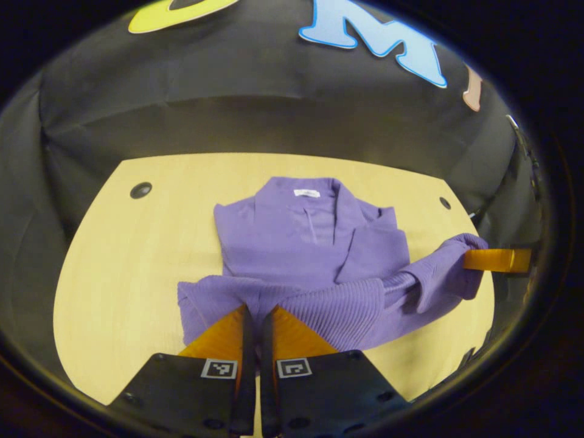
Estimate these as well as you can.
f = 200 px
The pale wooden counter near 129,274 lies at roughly 0.24m from the camera.
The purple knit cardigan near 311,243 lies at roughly 0.32m from the camera.
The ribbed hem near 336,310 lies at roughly 0.14m from the camera.
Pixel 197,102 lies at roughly 0.34m from the camera.
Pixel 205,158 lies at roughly 0.46m from the camera.
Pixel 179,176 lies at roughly 0.41m from the camera.
